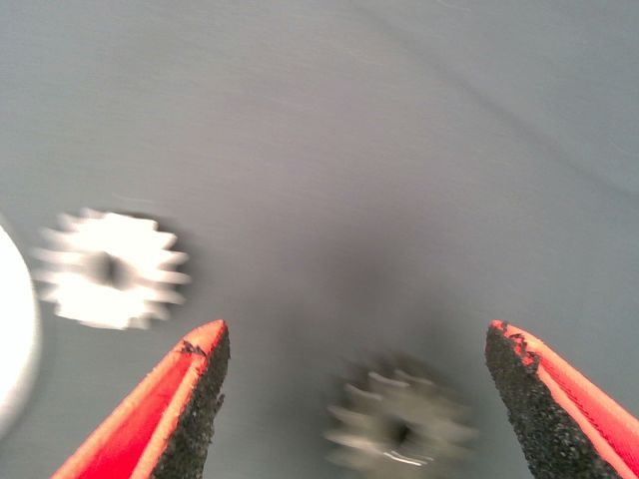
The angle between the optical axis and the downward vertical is 10 deg.
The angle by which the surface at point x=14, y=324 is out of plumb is 77 deg.
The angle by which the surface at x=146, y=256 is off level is 7 deg.
